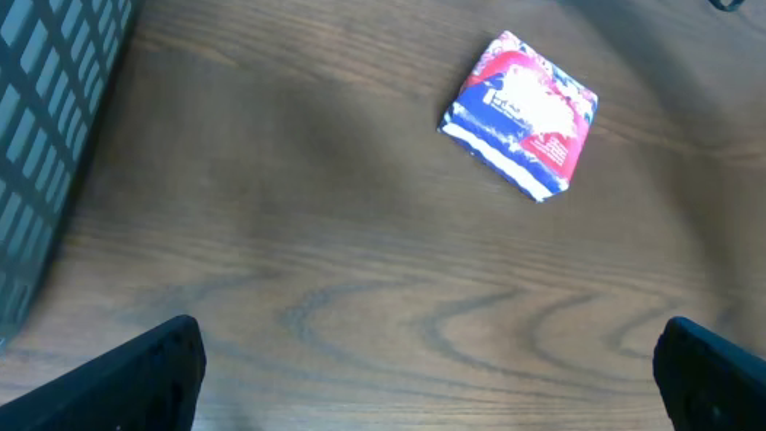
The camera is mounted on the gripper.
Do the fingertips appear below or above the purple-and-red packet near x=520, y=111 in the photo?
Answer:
Below.
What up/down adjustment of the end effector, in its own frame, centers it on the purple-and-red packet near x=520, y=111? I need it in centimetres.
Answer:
7.6 cm down.
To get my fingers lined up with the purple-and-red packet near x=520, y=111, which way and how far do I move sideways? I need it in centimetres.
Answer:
9.1 cm right.
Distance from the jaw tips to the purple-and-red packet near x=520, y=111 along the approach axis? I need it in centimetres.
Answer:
37.4 cm.
